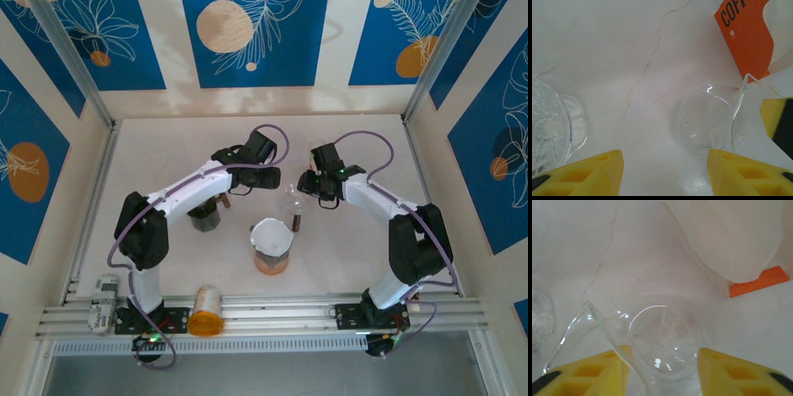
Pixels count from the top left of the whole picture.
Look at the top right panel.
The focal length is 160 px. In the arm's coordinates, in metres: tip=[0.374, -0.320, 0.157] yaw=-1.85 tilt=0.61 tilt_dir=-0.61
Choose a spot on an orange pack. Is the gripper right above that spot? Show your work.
Orange pack: at (744, 41)
Going straight down, the gripper lands at: (643, 134)
Offset right in the image ≈ 0.133 m
Offset up in the image ≈ 0.127 m
Image right, in the arm's axes = (cos(yaw), sin(yaw)) = (cos(-1.85), sin(-1.85)) = (-0.276, -0.961)
Image up, in the arm's axes = (-sin(yaw), cos(yaw)) = (0.961, -0.276)
Move = offset right · image right + offset up · image up = 0.133 · (-0.276, -0.961) + 0.127 · (0.961, -0.276) = (0.085, -0.163) m
New position = tip + move = (0.374, -0.320) + (0.085, -0.163) = (0.459, -0.483) m
Distance to move = √(0.085² + (-0.163)²) = 0.184 m
Lined up (within 0.02 m)? 0.184 ≥ 0.02, so no
